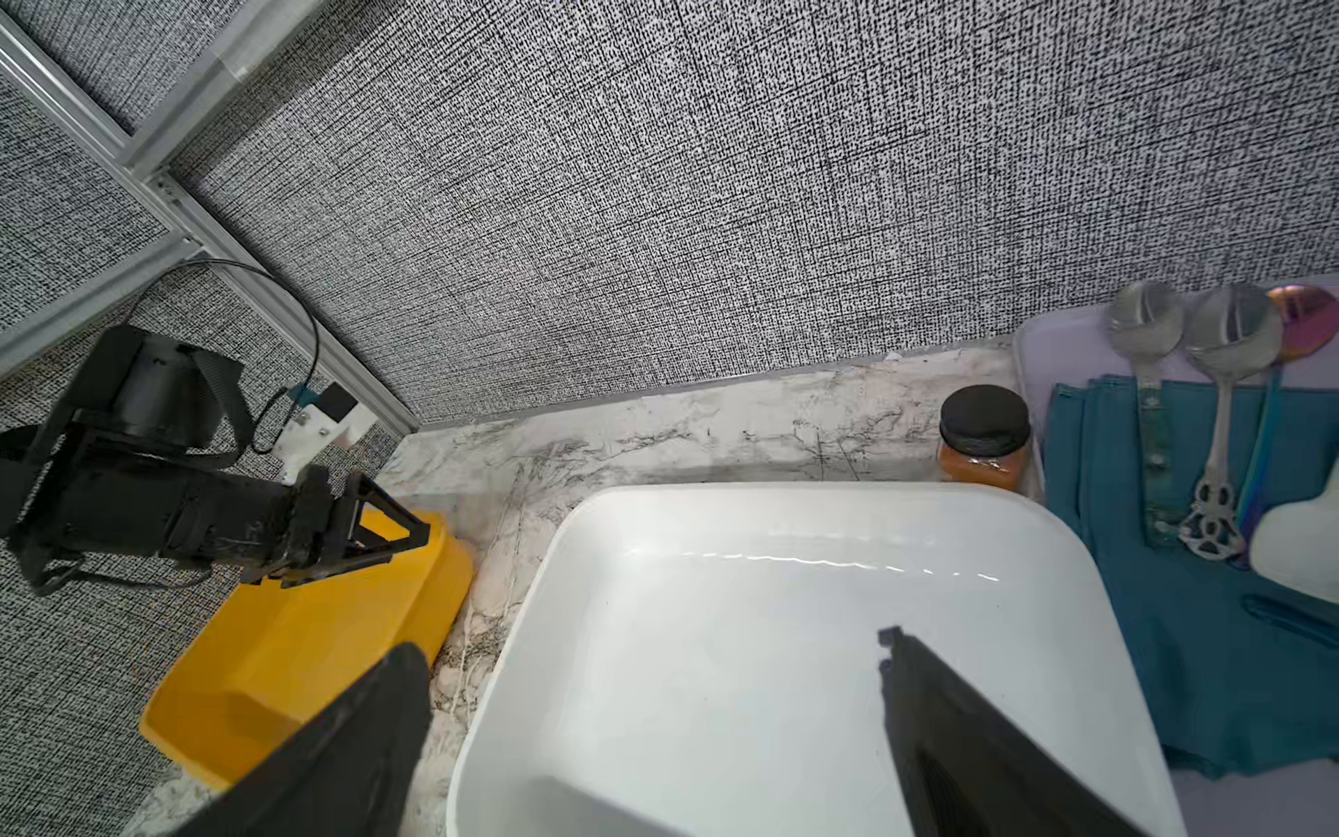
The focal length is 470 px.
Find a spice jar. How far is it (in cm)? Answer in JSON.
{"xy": [983, 413], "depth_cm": 27.3}
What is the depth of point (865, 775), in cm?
27.3
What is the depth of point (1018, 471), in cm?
27.1
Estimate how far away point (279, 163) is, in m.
0.603
